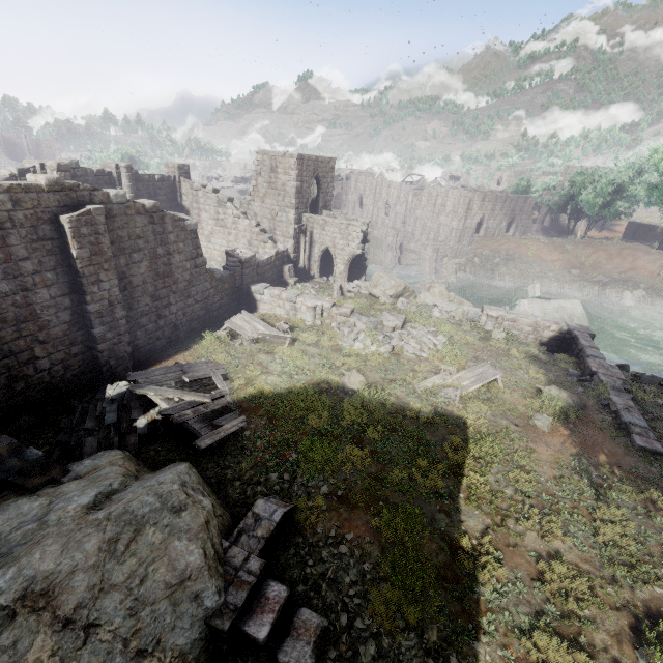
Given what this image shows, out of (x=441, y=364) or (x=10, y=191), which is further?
(x=441, y=364)

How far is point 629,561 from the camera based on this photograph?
773 centimetres

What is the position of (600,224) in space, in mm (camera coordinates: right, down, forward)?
(50810, -20265, 62656)

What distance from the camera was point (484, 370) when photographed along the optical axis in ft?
46.8

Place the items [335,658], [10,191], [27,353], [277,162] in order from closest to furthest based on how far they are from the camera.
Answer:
1. [335,658]
2. [10,191]
3. [27,353]
4. [277,162]

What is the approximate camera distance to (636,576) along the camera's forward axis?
7395 mm

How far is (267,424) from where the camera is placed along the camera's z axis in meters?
11.6

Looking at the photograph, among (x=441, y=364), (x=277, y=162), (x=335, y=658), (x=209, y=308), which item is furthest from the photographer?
(x=277, y=162)

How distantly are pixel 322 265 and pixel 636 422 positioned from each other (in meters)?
26.4

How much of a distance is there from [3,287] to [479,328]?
21.4 m

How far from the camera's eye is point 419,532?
8.20m

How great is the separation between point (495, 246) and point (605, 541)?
46401mm

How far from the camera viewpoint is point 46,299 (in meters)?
11.0

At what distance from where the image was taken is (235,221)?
25016 millimetres

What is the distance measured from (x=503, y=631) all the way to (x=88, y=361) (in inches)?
592

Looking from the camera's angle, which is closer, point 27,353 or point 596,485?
point 596,485

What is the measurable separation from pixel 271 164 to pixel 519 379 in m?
24.2

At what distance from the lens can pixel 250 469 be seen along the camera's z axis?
9.80m

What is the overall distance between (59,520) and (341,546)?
5.85 meters

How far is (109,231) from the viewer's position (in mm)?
12328

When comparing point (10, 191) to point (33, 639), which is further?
point (10, 191)

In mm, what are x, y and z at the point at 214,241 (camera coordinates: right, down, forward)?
(-9294, -7146, 26438)

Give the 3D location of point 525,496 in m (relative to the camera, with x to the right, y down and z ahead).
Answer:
(5.42, 4.61, 9.26)
